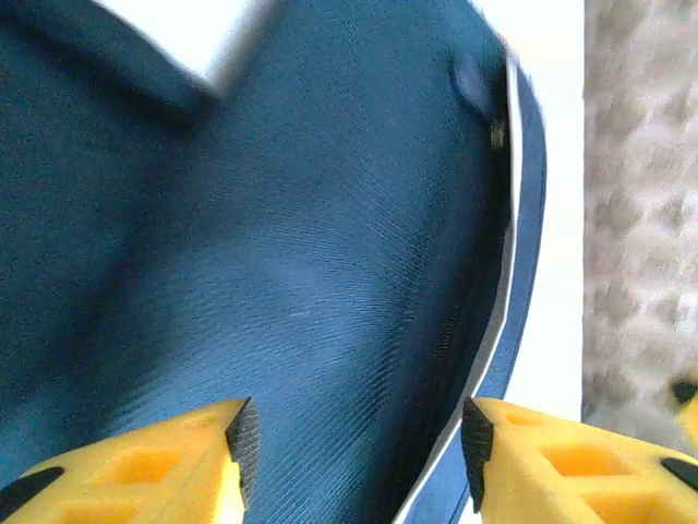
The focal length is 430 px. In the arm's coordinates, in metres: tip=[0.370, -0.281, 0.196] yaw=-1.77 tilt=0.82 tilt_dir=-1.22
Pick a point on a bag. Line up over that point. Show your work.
Bag: at (309, 245)
Where the gripper would land: (250, 368)
Error right in the picture ~ 0.026 m
Error up in the picture ~ 0.037 m
Picture right, in the arm's axes = (cos(yaw), sin(yaw)) = (cos(-1.77), sin(-1.77)) = (-0.198, -0.980)
Picture up, in the arm's axes = (-sin(yaw), cos(yaw)) = (0.980, -0.198)
Move = error right * picture right + error up * picture up = 0.026 * (-0.198, -0.980) + 0.037 * (0.980, -0.198) = (0.031, -0.033) m
Target = tip + move = (0.370, -0.281) + (0.031, -0.033) = (0.401, -0.314) m
Length of the move = sqrt(0.031**2 + (-0.033)**2) = 0.045 m
Lined up to begin with (within 0.02 m)? 0.045 >= 0.02, so no
